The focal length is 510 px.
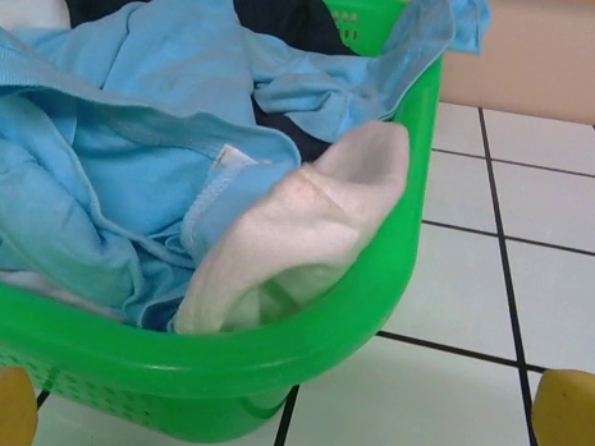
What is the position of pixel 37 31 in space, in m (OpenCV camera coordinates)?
(-0.144, -0.107, 0.271)

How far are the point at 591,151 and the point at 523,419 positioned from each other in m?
0.284

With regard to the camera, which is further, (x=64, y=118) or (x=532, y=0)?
(x=532, y=0)

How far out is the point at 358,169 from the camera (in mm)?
180

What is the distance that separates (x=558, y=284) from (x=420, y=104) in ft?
0.450

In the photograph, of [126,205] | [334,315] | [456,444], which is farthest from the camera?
[456,444]

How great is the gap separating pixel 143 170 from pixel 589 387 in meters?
0.149

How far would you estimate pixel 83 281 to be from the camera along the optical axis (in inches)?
5.95

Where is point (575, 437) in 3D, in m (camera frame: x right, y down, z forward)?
(0.046, 0.035, 0.086)

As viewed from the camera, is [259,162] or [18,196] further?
[259,162]

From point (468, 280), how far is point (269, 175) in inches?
6.26

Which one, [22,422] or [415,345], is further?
[415,345]

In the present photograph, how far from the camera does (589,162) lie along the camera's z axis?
403 mm

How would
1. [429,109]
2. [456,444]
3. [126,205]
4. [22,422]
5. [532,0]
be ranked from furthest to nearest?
[532,0], [429,109], [456,444], [126,205], [22,422]

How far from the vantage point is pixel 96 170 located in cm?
17.5

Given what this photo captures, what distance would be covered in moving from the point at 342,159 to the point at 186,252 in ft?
0.233

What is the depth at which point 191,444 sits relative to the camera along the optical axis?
0.196 m

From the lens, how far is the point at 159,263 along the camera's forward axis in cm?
16.5

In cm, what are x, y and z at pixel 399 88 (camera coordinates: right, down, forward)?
(5.1, -6.8, 25.5)

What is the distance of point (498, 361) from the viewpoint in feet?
0.790

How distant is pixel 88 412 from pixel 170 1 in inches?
9.37

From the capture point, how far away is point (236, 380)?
0.114m

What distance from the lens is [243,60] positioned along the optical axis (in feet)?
0.931
